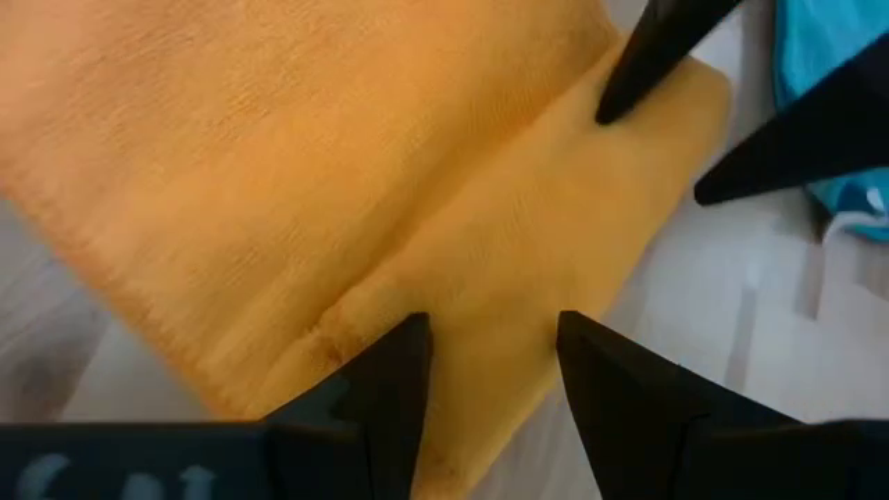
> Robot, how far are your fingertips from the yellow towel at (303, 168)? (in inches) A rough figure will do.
~2 in
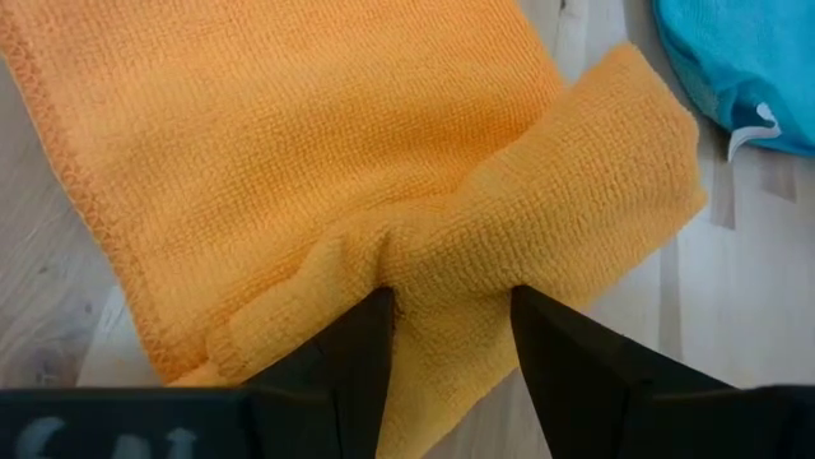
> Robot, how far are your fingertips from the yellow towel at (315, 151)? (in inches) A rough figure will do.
~2 in
